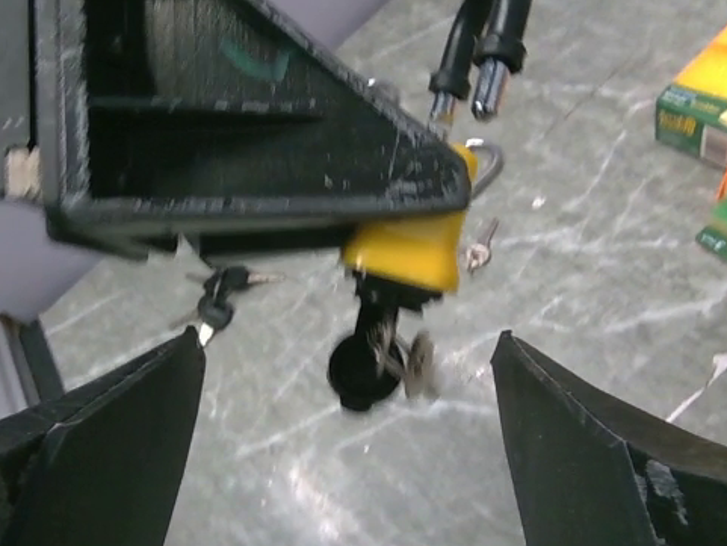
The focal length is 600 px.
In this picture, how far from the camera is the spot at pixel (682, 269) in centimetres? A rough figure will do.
40 cm
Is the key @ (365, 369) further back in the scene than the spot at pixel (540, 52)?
no
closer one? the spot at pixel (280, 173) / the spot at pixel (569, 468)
the spot at pixel (569, 468)
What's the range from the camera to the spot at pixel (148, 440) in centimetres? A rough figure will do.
11 cm
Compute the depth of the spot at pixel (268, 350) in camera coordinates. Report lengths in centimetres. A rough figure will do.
51 cm
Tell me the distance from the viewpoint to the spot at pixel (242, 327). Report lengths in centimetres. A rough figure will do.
53 cm
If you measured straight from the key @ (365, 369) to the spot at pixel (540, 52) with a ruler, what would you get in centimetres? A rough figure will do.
47 cm
